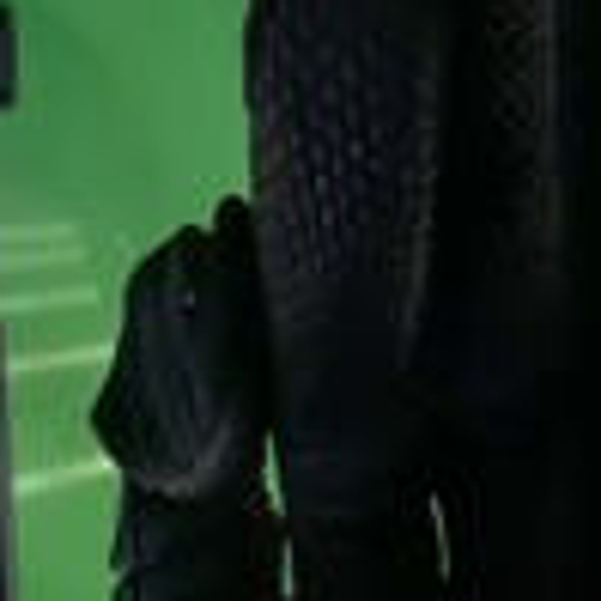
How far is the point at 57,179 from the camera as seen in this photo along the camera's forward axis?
117.8 centimetres

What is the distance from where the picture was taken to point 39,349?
1186 mm

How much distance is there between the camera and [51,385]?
3.929ft

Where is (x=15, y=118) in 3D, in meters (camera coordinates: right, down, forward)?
(-0.424, -0.158, 1.150)

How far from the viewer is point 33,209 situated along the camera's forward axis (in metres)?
1.17

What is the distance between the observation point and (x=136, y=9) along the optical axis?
1.21 metres

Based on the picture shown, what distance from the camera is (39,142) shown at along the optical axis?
116.5 cm

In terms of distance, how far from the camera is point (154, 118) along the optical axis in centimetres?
123.2

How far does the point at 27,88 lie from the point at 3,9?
820 millimetres

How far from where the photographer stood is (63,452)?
1213 millimetres

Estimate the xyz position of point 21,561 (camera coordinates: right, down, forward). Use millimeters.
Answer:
(-429, 231, 1199)

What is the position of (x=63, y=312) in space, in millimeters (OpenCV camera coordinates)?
(-368, 10, 1197)

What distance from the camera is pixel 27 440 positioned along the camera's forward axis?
1.19 m
